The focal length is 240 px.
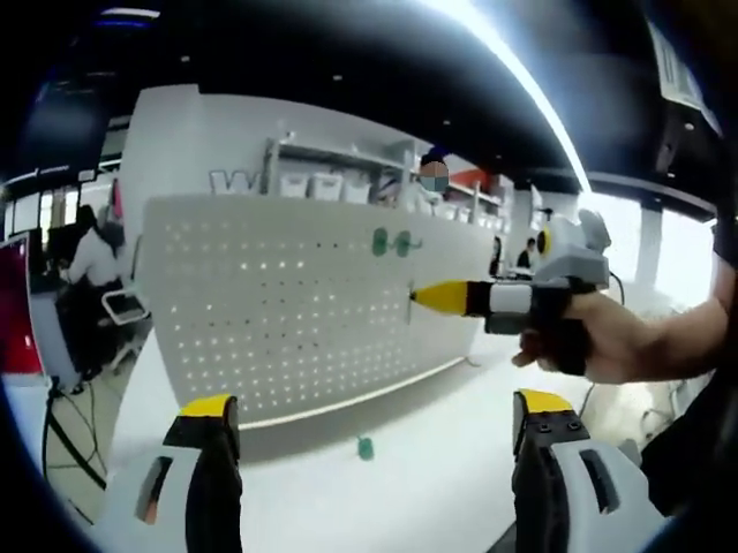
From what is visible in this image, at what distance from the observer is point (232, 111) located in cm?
186.8

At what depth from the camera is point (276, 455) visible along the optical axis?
0.29m

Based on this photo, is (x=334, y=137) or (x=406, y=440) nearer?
(x=406, y=440)

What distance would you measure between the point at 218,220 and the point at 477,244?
531 millimetres

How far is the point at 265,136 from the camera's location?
219.5 centimetres

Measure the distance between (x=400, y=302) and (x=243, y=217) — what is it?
0.982 ft

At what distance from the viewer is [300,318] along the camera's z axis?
0.34 meters

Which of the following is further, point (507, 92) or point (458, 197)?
point (458, 197)

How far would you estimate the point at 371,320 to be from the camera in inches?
16.45

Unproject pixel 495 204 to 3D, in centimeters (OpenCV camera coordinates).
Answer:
(228.3, -145.0, 402.0)

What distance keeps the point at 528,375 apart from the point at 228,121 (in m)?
3.13

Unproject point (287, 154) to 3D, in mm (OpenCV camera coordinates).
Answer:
(-880, -1312, 2182)

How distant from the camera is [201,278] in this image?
0.819ft

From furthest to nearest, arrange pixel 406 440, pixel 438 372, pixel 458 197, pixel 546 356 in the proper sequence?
pixel 458 197 → pixel 438 372 → pixel 406 440 → pixel 546 356

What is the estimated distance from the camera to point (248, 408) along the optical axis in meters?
0.33

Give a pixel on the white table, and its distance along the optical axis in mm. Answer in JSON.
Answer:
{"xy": [427, 472], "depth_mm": 287}

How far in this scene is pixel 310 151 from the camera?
2.13 metres

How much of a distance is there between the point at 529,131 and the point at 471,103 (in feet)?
3.64
